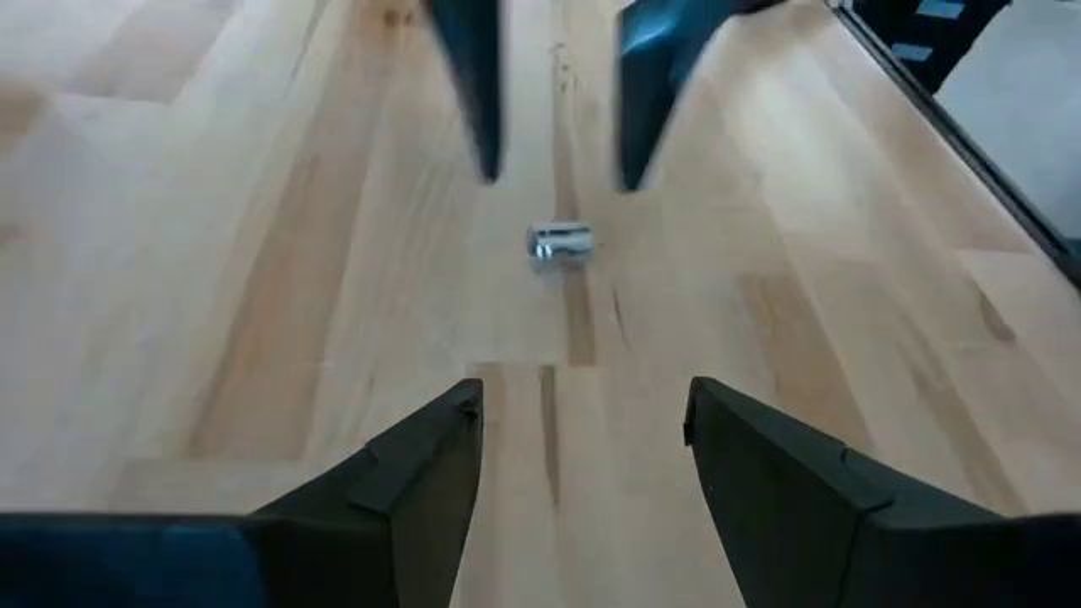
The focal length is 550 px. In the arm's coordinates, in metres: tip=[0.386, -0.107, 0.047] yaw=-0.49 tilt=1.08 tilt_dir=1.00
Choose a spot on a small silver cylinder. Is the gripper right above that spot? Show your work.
Small silver cylinder: pixel (561, 238)
Spot straight below the gripper: (555, 509)
Gap right in the picture ≈ 0.002 m
Gap up in the picture ≈ 0.098 m
Picture right, in the arm's axes = (cos(yaw), sin(yaw)) = (cos(-0.49), sin(-0.49)) = (0.882, -0.471)
Picture up, in the arm's axes = (-sin(yaw), cos(yaw)) = (0.471, 0.882)
Move = gap right × picture right + gap up × picture up = 0.002 × (0.882, -0.471) + 0.098 × (0.471, 0.882) = (0.048, 0.085) m
Target = tip + move = (0.386, -0.107) + (0.048, 0.085) = (0.434, -0.022) m
Length of the move = √(0.048² + 0.085²) = 0.098 m
Lined up (within 0.02 m)? 0.098 ≥ 0.02, so no
